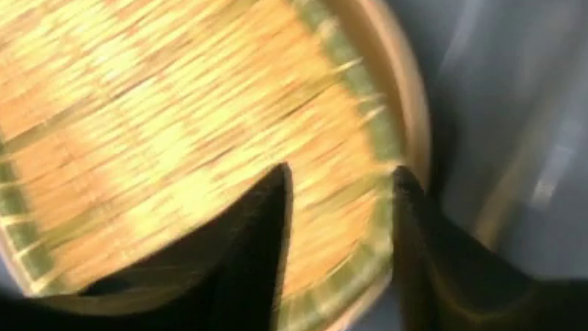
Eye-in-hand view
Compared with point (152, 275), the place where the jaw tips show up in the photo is higher.
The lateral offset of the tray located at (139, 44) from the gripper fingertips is 3.7 inches to the left.
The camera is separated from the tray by 10.2 inches.
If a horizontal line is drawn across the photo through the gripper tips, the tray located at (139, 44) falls above it.
